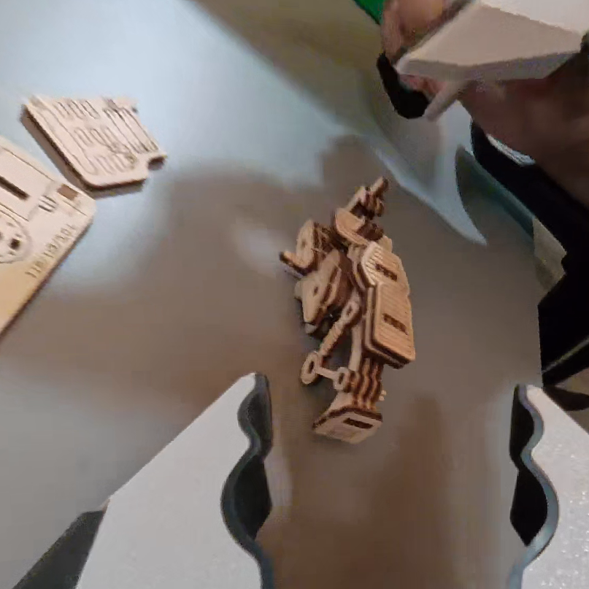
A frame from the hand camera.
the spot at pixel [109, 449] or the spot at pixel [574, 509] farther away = spot at pixel [109, 449]
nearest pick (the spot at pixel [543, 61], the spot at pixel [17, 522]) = spot at pixel [17, 522]
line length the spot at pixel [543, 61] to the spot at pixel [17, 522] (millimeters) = 184
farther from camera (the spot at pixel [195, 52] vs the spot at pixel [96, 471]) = spot at pixel [195, 52]
